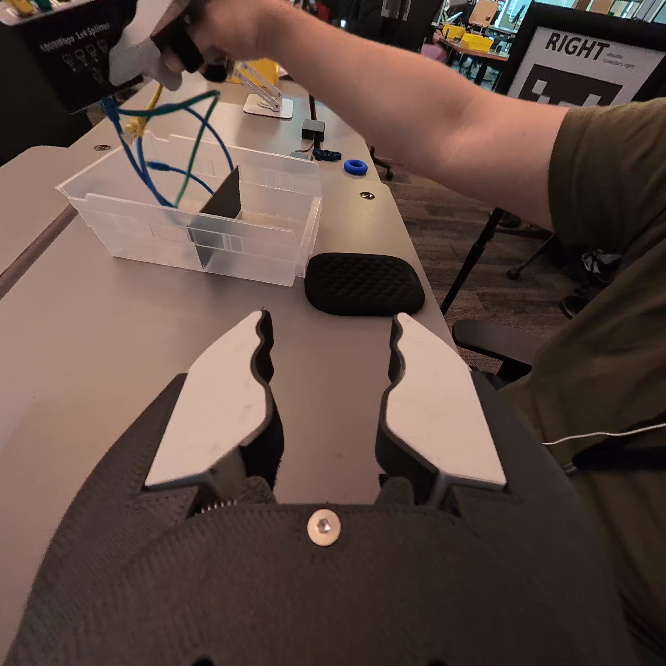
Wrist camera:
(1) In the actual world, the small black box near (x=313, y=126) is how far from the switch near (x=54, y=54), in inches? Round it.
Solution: 31 in.
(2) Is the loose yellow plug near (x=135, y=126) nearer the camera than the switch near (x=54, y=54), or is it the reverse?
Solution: The switch.
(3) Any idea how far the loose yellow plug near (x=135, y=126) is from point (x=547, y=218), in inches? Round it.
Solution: 19 in.
